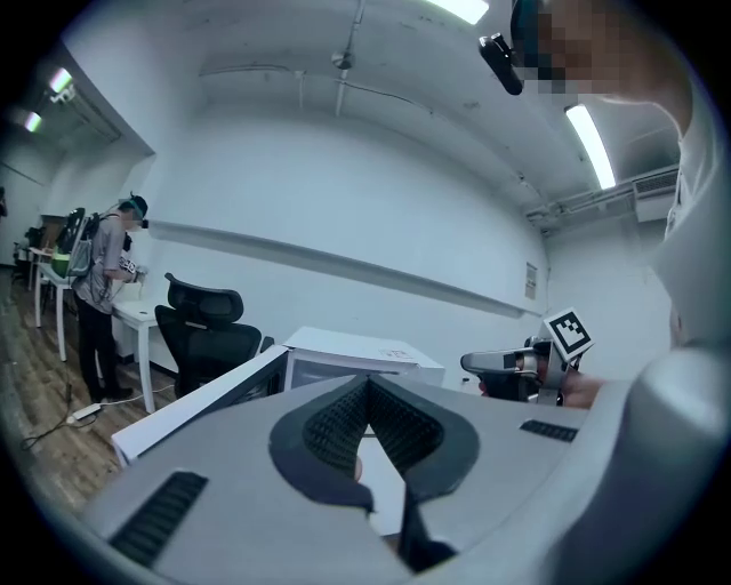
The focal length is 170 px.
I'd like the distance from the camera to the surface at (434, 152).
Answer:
Roughly 5.4 feet.
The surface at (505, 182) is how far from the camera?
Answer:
Roughly 5.7 feet.
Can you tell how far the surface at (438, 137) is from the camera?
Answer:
Roughly 4.9 feet.
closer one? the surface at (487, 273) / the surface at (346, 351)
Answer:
The surface at (346, 351).
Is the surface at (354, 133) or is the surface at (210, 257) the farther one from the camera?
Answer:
The surface at (354, 133).
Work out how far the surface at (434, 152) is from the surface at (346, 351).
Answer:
Roughly 7.8 feet.
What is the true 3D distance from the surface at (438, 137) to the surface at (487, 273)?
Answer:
Roughly 5.5 feet.
